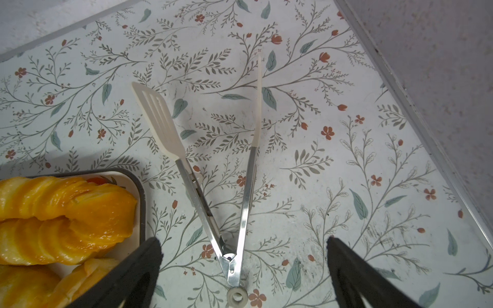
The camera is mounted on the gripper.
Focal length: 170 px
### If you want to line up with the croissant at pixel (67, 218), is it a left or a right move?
left

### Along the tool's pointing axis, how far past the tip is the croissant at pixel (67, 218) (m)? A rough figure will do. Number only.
0.08

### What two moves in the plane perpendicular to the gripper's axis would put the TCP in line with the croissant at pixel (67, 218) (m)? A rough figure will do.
left: 0.21; down: 0.07

